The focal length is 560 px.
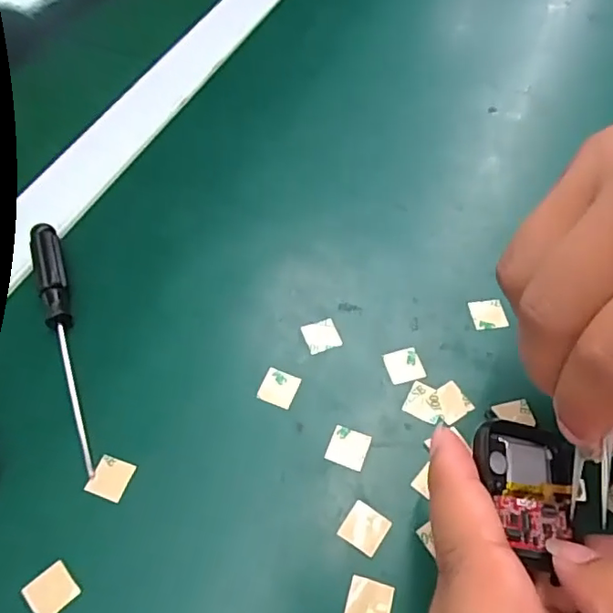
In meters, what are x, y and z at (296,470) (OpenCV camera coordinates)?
(-0.004, 0.065, 0.224)

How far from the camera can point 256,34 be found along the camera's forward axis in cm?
39.7

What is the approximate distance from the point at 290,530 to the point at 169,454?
0.191 feet

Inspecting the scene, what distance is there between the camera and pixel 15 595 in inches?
7.84

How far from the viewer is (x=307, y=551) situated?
0.21 meters

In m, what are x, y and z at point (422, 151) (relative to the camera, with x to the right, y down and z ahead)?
(0.069, -0.092, 0.334)

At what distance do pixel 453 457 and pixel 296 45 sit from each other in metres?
0.33

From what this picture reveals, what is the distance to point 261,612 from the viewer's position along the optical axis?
0.645ft

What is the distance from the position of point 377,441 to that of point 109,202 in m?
0.20

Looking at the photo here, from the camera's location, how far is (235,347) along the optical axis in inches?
10.25

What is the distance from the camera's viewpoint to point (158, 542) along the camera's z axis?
21.1 centimetres

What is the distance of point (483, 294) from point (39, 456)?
0.681 ft

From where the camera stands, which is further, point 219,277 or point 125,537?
point 219,277

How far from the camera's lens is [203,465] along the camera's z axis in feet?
0.74

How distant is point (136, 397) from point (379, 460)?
0.11 meters

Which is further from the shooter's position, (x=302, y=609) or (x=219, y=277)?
(x=219, y=277)

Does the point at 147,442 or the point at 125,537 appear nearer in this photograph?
the point at 125,537

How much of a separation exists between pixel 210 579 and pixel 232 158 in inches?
8.95

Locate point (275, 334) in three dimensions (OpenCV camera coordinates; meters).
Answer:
(-0.015, 0.013, 0.264)

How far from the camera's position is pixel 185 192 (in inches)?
12.44

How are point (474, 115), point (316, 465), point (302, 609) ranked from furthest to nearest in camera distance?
point (474, 115) → point (316, 465) → point (302, 609)

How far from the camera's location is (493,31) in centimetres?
39.7

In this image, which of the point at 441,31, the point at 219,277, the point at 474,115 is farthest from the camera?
the point at 441,31
